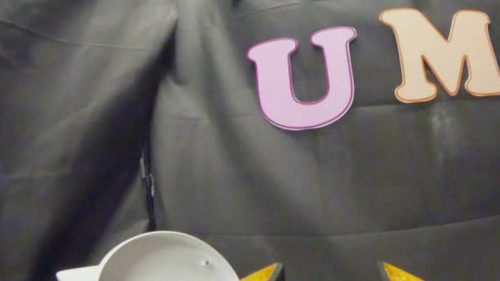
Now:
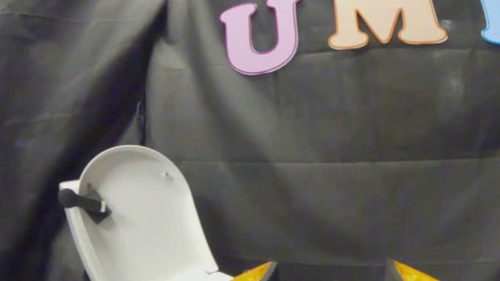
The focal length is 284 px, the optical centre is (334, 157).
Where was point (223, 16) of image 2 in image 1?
[252, 52]
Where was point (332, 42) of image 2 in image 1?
[399, 93]
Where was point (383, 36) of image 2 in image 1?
[451, 88]
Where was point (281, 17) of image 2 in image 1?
[332, 60]
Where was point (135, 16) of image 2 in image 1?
[139, 44]
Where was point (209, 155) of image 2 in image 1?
[240, 226]
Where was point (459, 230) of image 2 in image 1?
out of view
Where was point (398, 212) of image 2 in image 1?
[466, 273]
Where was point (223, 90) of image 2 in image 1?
[254, 147]
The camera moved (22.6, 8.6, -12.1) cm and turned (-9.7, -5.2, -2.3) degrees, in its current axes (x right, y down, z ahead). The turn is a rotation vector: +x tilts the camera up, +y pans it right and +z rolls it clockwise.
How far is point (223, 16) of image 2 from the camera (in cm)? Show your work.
In image 1: (252, 52)
Lens distortion: too large to triangulate
Depth by eye: about 82.2 cm
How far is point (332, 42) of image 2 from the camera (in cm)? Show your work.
In image 1: (399, 93)
Lens distortion: too large to triangulate
Depth by eye: about 75.4 cm
